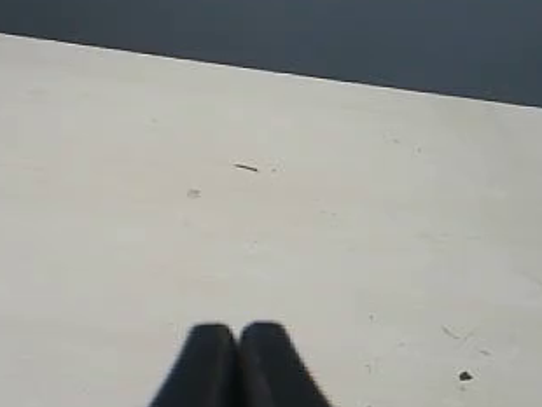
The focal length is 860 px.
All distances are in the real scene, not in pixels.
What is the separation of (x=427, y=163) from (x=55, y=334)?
321mm

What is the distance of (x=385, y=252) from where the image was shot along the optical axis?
527mm

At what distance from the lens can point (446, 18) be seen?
1029 mm

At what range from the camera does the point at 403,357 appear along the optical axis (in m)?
0.446

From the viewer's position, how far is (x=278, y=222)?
536 millimetres

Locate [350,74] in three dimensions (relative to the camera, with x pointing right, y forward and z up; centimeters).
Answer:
(9.9, 107.4, 16.2)

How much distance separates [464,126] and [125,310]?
363 mm

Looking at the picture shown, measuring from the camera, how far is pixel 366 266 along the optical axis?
511 mm

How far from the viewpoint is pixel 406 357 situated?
1.470 ft

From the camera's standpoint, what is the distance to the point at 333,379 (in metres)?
0.422

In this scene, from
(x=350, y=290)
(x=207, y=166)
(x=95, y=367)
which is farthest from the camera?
(x=207, y=166)

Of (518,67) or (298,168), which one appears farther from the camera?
(518,67)

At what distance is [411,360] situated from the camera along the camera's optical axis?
17.56 inches

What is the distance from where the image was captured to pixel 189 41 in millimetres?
1057

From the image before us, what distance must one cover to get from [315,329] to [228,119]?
0.237 meters

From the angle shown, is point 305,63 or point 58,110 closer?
point 58,110

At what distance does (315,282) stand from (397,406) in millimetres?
96

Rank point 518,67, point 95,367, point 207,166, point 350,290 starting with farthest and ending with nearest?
point 518,67 → point 207,166 → point 350,290 → point 95,367

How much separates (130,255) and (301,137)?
0.203 m

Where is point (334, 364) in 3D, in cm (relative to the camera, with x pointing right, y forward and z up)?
(3.1, 43.4, -7.9)

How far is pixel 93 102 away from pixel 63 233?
174mm

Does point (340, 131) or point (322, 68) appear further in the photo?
point (322, 68)

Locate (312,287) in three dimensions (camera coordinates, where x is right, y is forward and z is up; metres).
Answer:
(0.023, 0.484, -0.047)
